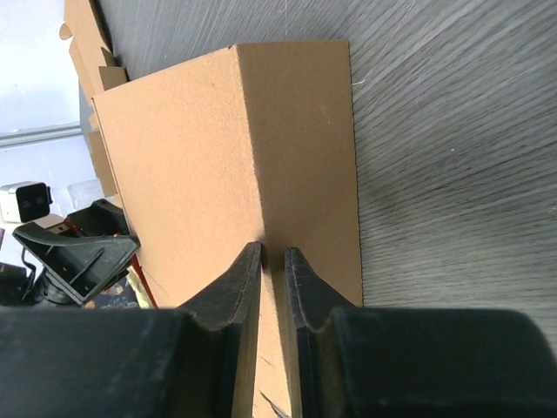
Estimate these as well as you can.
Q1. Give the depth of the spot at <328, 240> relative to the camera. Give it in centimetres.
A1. 16.6 cm.

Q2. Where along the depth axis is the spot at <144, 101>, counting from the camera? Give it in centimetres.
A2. 20.6 cm.

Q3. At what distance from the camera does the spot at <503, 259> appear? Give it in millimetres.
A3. 127 mm.

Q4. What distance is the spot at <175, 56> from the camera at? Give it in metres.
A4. 0.301 m.

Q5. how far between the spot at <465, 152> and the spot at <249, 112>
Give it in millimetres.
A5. 82 mm.

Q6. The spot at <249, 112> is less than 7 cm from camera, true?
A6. No.

